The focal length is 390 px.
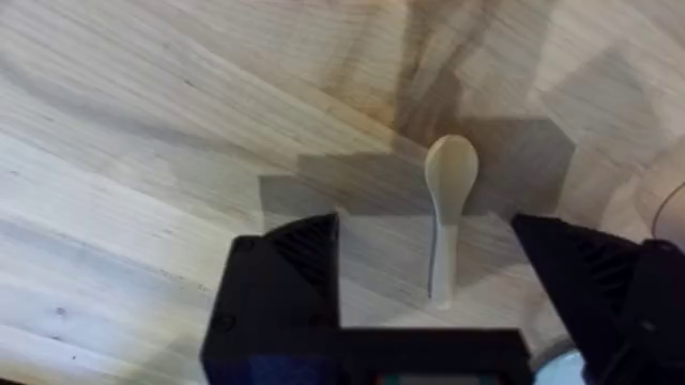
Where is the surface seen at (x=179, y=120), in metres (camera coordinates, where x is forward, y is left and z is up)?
(0.179, 0.074, 0.035)

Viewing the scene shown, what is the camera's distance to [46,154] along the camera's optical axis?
187mm

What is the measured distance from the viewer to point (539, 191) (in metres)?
0.20

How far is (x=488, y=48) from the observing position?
0.541 ft

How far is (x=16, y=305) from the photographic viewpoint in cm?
23.8

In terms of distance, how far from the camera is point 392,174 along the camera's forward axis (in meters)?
0.20

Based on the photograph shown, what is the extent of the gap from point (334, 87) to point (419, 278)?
12.3 centimetres

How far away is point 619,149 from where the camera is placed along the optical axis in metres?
0.19

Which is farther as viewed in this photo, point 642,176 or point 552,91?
point 642,176

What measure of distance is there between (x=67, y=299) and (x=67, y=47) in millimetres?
154

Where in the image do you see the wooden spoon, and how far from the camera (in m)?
(446, 209), 0.200 m

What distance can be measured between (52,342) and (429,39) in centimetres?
29.2

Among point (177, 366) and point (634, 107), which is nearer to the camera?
point (634, 107)

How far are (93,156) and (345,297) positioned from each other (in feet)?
0.51

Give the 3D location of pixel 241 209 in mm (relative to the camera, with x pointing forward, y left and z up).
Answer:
(204, 51, -7)

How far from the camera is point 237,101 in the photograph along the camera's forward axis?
0.17 metres

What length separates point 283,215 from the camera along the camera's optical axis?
207 mm
